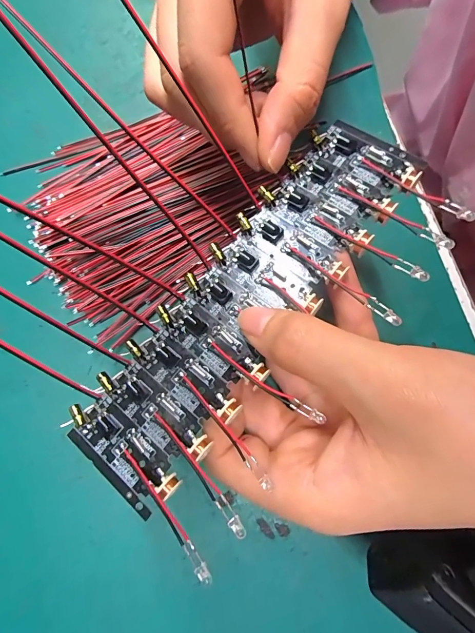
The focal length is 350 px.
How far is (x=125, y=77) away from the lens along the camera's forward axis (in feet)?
0.717

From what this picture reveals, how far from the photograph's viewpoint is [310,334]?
0.099 meters

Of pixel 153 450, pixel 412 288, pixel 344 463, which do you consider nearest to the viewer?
pixel 344 463

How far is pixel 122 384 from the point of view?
12.8cm

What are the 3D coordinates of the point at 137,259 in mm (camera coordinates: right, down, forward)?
(-53, -31, 185)

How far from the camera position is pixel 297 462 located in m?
0.109

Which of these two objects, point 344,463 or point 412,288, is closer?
point 344,463

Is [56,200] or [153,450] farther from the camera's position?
[56,200]

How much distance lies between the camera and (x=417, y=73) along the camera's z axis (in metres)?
0.233

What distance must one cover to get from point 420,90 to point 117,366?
0.266 m

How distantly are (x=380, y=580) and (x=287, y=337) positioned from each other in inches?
3.33

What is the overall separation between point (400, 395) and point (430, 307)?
0.115 m

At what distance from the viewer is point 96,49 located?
0.223 meters

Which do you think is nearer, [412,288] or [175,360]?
[175,360]

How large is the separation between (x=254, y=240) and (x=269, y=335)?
0.046m

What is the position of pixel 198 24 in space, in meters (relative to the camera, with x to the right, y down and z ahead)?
(-0.012, -0.092, 0.109)

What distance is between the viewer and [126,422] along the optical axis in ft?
0.405

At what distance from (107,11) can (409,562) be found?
1.093 feet

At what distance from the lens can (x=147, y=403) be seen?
0.408 ft

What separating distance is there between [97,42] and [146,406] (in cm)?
24.0

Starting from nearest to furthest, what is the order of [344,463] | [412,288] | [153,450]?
1. [344,463]
2. [153,450]
3. [412,288]

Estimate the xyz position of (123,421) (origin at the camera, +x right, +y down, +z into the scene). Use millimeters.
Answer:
(-41, 38, 124)

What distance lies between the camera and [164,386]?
0.412 feet
